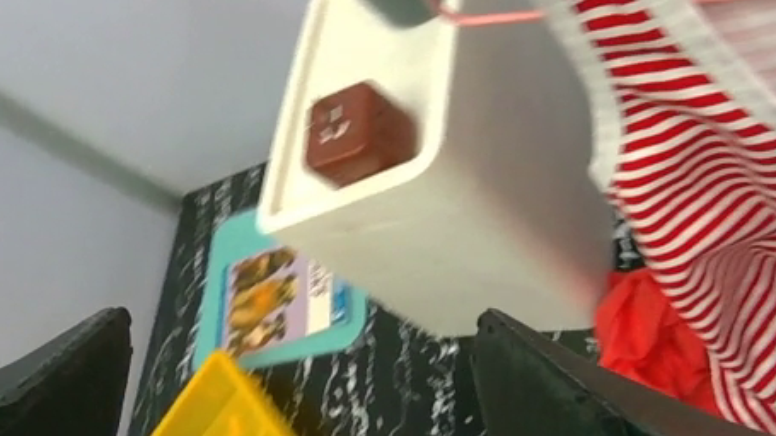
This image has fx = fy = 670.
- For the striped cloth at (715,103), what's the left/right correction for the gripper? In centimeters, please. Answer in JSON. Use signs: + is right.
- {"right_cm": 16}
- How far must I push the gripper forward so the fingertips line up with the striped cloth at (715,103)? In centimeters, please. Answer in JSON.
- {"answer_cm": 12}
